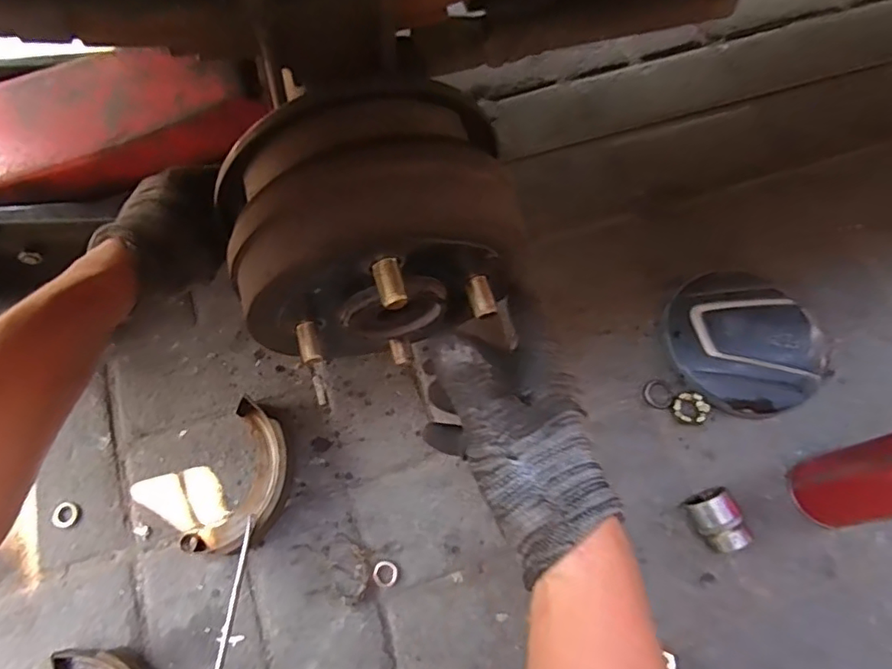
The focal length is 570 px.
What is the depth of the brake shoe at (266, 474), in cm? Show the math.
Opposite edges: (257, 402), (192, 552)
Real size across the view ~ 14.9 cm
Size in the image = sqrt((257 - 192)**2 + (552 - 402)**2) = 163 px
Distance from the camera = focal length * real size / size in the image = 570 * 14.9 / 163 = 52.1 cm
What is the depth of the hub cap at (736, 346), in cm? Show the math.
Opposite edges: (663, 343), (826, 343)
Real size across the view ~ 16.1 cm
Size in the image = 826 - 663 = 163 px
Distance from the camera = focal length * real size / size in the image = 570 * 16.1 / 163 = 56.3 cm
